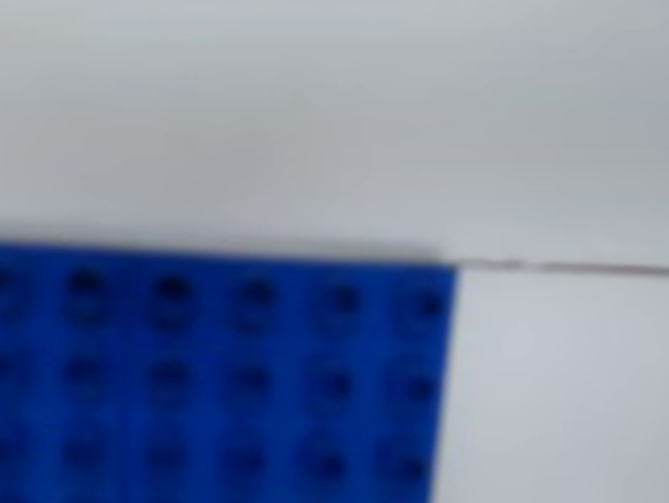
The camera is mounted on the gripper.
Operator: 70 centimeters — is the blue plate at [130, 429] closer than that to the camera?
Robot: Yes
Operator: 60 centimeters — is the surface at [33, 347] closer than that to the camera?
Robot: Yes
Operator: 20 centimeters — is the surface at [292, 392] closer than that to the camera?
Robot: No
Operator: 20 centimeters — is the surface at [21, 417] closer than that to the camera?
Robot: No
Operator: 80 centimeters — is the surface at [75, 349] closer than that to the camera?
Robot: Yes
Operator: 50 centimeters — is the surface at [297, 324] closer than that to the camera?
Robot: Yes
